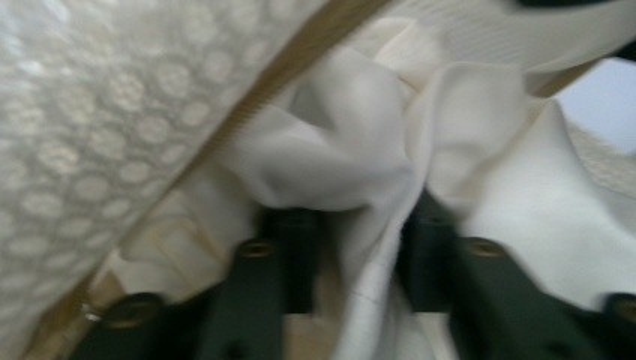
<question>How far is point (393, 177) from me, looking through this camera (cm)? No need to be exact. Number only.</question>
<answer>9</answer>
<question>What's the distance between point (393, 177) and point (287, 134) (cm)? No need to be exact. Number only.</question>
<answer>3</answer>
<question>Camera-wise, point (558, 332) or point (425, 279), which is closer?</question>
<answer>point (558, 332)</answer>
